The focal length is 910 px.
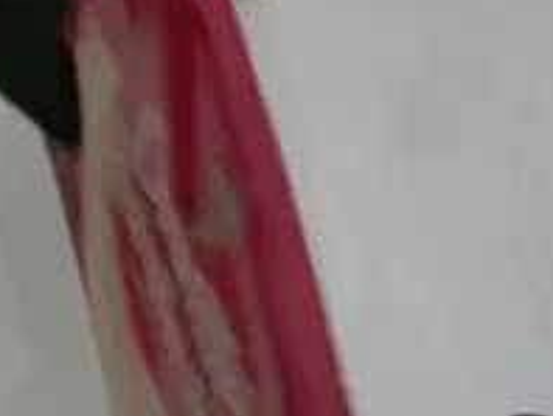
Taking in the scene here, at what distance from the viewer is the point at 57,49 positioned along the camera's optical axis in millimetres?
197

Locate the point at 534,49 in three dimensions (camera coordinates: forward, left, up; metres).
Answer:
(0.480, -0.134, 0.081)

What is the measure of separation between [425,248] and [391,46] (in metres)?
0.120

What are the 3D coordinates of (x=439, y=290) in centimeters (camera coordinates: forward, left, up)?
(39.2, -7.0, -3.6)

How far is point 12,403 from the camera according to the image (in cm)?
34.5

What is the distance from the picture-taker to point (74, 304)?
1.220ft

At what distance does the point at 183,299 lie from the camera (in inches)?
5.36

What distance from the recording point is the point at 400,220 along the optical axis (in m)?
0.411

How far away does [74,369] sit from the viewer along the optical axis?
0.355 metres

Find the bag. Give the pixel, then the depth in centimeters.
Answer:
(197,268), 12.8 centimeters

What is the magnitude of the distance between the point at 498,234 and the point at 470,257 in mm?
19

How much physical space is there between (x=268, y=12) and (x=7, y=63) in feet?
0.924

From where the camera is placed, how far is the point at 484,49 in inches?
18.75

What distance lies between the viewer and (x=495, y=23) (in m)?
0.488
